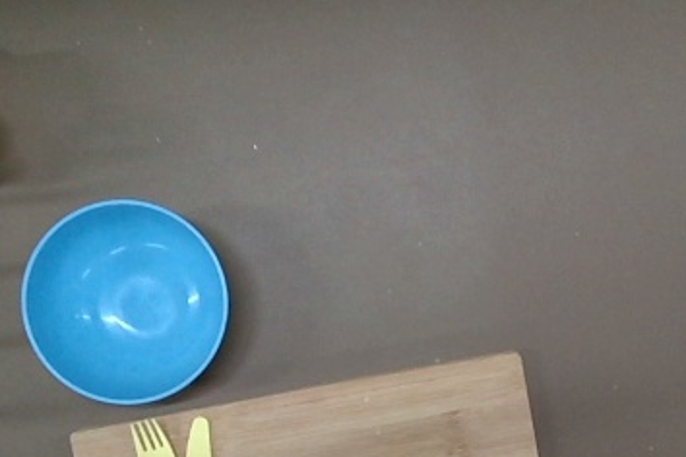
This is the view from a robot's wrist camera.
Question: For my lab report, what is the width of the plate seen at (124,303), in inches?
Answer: 5.2 inches

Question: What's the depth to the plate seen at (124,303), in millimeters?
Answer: 532 millimeters

